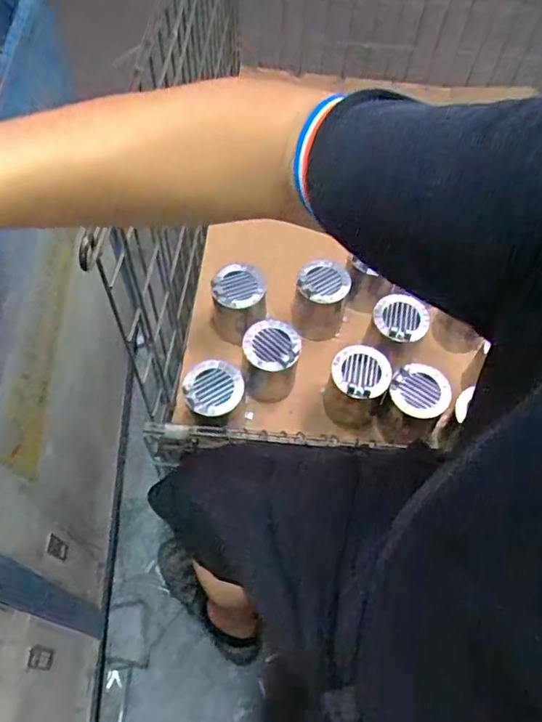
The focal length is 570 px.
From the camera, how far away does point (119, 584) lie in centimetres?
116.1

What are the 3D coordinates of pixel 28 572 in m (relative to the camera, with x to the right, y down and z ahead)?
(-0.290, 0.252, 0.687)

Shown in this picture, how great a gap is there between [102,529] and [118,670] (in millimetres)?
261

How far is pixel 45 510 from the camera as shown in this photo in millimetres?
742

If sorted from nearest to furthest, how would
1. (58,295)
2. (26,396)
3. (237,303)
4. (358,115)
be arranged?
1. (358,115)
2. (26,396)
3. (58,295)
4. (237,303)

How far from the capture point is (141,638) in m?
1.082

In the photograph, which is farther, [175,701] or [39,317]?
[175,701]

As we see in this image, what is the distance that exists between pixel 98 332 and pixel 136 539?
497 millimetres

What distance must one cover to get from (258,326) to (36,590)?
0.460m

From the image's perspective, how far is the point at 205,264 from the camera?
0.952 metres

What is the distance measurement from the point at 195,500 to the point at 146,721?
612 mm

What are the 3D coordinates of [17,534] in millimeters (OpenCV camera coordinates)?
(-289, 198, 655)

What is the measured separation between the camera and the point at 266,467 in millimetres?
710

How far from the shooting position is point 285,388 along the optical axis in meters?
0.930

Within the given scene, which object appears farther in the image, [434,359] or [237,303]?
[434,359]

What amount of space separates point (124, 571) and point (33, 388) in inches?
23.88

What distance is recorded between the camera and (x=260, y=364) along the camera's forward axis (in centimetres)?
84.2

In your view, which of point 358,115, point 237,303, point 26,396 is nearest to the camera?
point 358,115

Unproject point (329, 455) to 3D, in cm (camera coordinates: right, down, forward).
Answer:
(7.5, 12.1, 73.3)

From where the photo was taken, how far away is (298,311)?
0.943 m

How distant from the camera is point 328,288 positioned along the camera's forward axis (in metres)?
0.905

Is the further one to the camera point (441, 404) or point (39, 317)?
point (441, 404)
